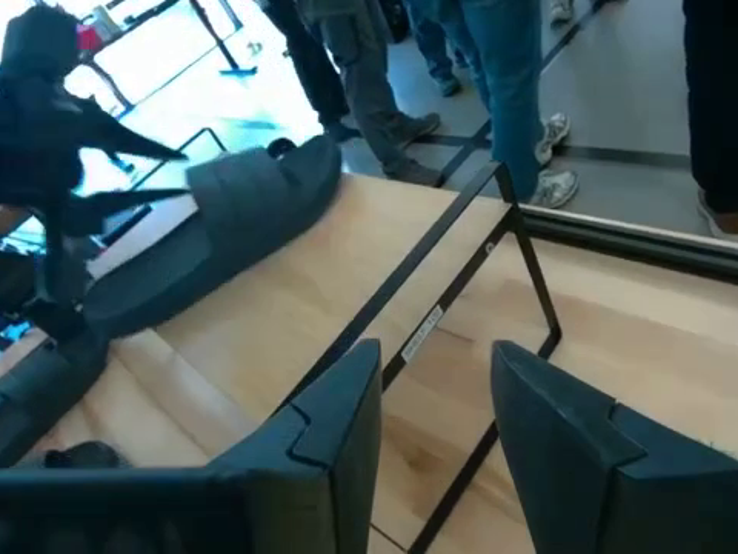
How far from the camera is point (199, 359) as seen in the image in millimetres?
342

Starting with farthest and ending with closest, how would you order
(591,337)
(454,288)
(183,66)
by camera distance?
(183,66) > (591,337) > (454,288)

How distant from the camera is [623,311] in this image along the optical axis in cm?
38.8

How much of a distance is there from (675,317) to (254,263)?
32.5 cm

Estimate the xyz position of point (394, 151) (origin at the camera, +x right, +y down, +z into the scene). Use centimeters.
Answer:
(11.8, -56.5, 224.7)

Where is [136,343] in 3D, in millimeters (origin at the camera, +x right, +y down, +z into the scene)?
(-298, 86, 661)

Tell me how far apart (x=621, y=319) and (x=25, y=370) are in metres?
0.690

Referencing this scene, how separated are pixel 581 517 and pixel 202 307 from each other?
0.351 m

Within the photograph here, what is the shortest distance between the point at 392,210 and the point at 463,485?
7.96 inches

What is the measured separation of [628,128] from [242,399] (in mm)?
1976

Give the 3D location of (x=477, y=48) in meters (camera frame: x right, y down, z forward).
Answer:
(0.299, -0.627, 1.347)

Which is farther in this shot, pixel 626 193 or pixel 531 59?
pixel 626 193

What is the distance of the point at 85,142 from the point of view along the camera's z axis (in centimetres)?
32.6

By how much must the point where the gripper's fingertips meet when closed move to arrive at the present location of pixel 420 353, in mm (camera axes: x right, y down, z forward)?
(30, 51, 342)

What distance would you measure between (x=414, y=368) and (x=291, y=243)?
6.07 inches

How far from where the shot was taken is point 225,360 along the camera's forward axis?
32.9cm

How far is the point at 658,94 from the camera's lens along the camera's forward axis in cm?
188.6

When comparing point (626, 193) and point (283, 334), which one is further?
point (626, 193)

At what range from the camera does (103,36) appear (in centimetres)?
328.1

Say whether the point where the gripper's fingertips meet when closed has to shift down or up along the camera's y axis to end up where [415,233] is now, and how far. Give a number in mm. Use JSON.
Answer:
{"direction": "up", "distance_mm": 47}

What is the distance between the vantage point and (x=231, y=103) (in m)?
3.565

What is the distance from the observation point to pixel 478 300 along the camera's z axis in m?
0.461

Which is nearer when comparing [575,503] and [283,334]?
[575,503]

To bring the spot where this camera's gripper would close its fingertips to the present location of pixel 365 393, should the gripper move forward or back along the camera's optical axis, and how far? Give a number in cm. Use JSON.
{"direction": "back", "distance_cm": 3.1}

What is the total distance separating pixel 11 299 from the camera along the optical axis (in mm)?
642

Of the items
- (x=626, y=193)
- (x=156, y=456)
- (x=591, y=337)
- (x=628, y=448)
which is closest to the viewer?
(x=628, y=448)

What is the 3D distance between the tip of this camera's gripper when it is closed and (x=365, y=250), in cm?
23.7
